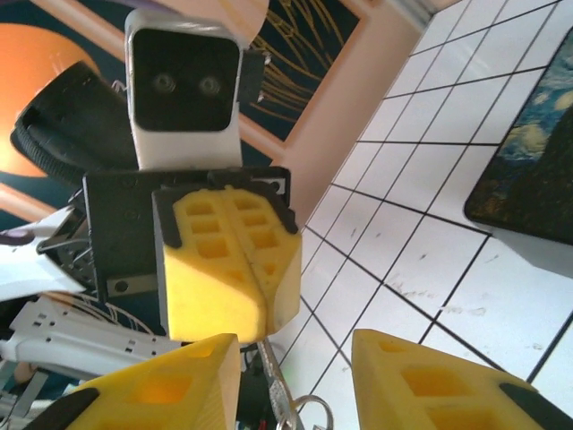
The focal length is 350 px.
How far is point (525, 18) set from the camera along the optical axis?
0.46m

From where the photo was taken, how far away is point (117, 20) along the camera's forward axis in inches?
24.89

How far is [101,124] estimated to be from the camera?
204 mm

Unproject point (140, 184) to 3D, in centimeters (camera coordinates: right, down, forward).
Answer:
(-6.3, -1.5, 15.3)

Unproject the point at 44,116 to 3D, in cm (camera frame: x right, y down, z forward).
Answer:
(-13.4, -5.6, 19.4)

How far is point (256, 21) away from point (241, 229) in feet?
2.26

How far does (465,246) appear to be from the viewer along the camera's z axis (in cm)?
35.8

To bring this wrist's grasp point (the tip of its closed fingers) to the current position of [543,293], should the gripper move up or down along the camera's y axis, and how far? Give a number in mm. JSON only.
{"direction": "down", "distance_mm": 24}

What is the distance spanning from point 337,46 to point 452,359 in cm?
77.9

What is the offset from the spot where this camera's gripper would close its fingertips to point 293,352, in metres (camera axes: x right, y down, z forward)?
(0.008, 0.166, 0.437)

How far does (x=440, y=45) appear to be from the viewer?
62.1 cm

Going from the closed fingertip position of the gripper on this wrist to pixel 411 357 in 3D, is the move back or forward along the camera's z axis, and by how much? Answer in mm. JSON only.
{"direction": "back", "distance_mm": 21}

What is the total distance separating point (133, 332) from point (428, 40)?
27.94 inches

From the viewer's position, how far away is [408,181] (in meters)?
0.50

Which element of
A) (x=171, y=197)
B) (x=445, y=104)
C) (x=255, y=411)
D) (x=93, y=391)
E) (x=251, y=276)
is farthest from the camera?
(x=445, y=104)

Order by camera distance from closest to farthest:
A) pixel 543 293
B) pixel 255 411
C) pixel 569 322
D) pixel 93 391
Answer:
1. pixel 93 391
2. pixel 569 322
3. pixel 543 293
4. pixel 255 411

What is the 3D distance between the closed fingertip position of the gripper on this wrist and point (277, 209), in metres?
0.06

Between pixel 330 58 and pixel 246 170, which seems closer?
pixel 246 170

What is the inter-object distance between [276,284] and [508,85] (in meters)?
0.45

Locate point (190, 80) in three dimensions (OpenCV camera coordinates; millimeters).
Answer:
(-39, -56, 142)

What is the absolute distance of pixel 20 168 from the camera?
2.097ft

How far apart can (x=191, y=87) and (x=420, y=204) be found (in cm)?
37.4

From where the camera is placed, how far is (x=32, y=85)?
61.8cm

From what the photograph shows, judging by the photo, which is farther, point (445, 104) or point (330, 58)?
point (330, 58)

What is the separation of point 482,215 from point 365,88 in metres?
0.59

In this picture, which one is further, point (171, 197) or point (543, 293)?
point (543, 293)

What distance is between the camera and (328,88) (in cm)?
75.2
